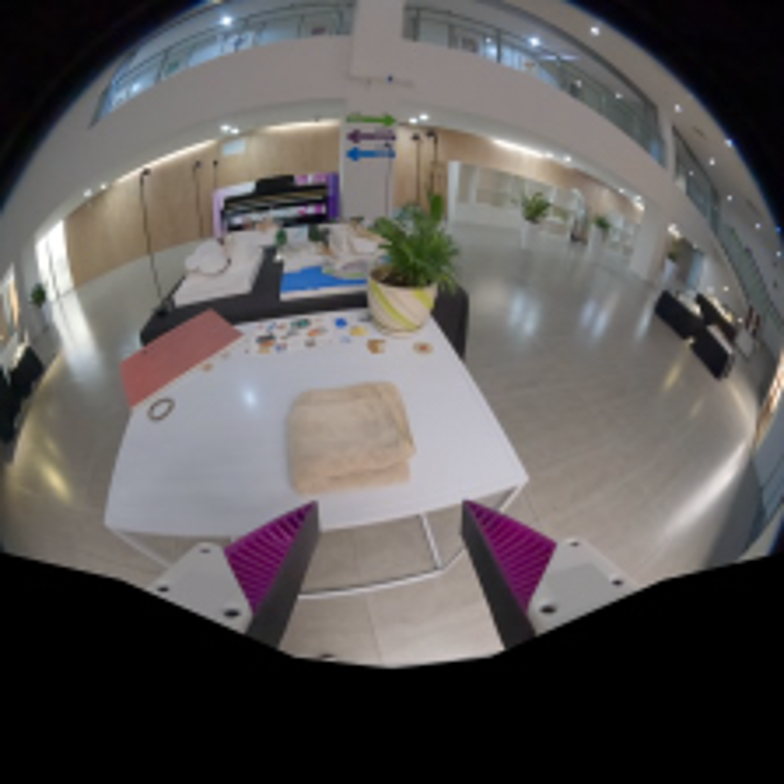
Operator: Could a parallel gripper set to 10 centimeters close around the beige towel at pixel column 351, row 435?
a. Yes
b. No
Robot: b. No
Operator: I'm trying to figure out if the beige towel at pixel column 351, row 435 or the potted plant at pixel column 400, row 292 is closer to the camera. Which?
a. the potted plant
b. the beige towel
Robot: b. the beige towel
